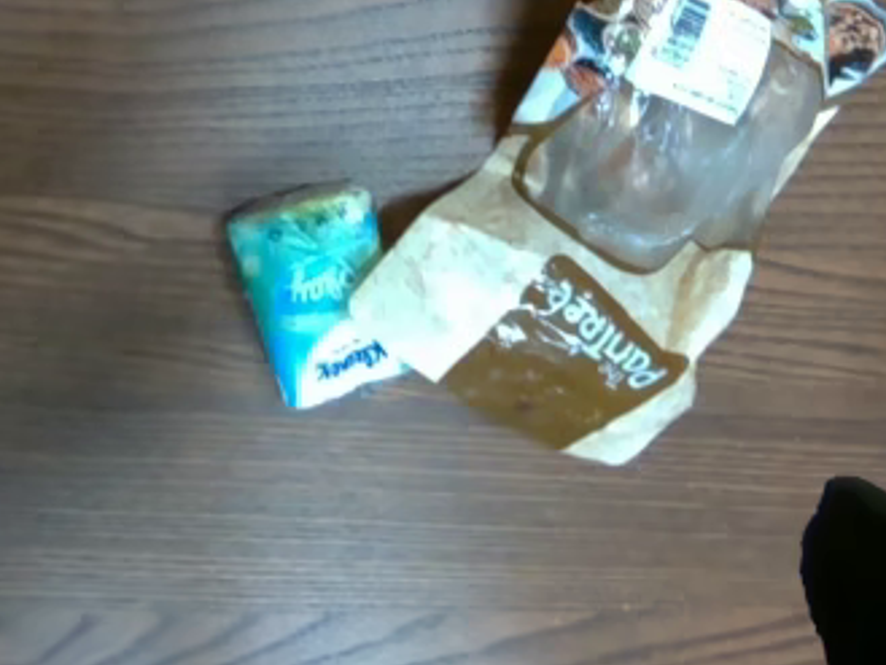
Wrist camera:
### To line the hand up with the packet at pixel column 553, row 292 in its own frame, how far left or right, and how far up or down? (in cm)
You'd move 5.8 centimeters to the right and 8.9 centimeters down.

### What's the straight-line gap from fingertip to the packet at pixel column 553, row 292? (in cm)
Distance is 21.8 centimeters.

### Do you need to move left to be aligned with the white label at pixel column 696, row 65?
nope

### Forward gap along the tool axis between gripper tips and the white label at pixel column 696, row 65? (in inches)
The white label at pixel column 696, row 65: 8.5 inches.

